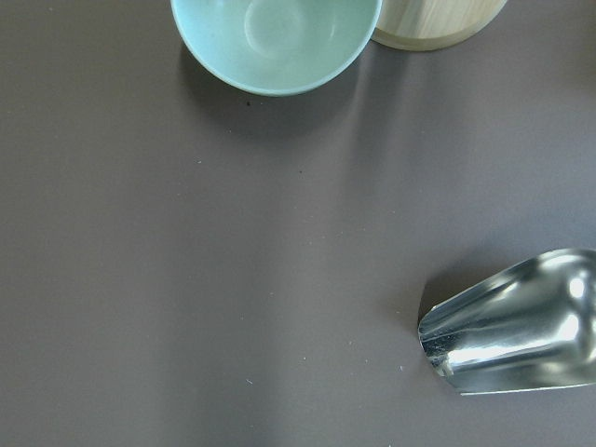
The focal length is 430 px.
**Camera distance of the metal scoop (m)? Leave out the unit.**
0.311

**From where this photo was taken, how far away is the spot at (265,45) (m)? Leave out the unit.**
0.319

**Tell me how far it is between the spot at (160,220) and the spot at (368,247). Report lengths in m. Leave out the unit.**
0.163

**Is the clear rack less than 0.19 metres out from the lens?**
No clear rack in view

